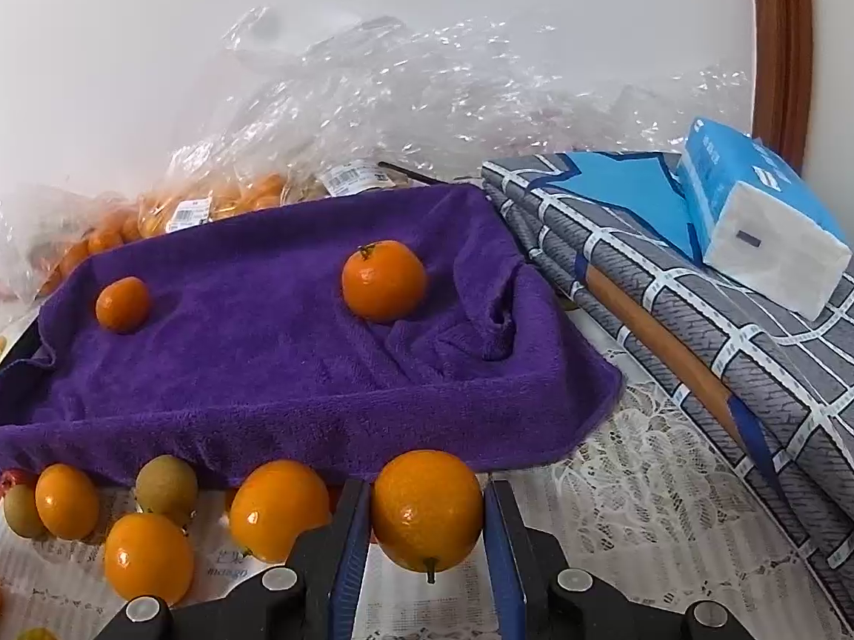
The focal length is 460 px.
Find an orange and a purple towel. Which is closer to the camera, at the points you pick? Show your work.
Orange: pixel (428, 507), depth ≈ 10.6 cm
Purple towel: pixel (247, 366), depth ≈ 21.9 cm
Depths: 10.6 < 21.9
Closer to the camera: orange
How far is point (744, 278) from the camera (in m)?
0.203
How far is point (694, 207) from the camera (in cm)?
24.4
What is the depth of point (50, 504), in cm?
13.6
